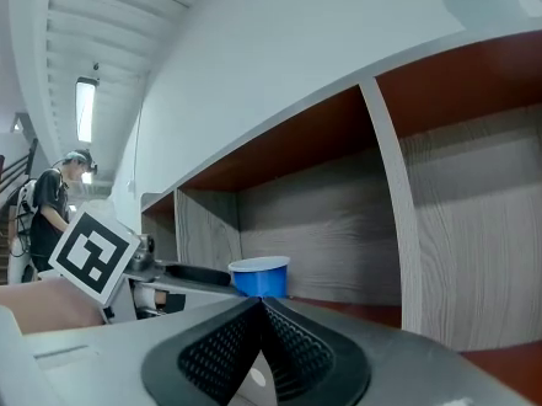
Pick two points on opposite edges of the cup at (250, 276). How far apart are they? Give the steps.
Real size: about 6.3 cm
Endpoints: (231, 276), (286, 276)
Size in pixels = 286 - 231 = 55 px
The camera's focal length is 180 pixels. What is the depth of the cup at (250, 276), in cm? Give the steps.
Distance = focal length * real size / size in pixels = 180 * 6.3 / 55 = 20.6 cm
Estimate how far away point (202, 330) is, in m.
0.061
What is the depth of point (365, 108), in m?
0.134
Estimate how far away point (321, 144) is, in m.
0.201
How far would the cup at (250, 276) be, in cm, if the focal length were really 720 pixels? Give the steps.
Distance = focal length * real size / size in pixels = 720 * 6.3 / 55 = 82.5 cm
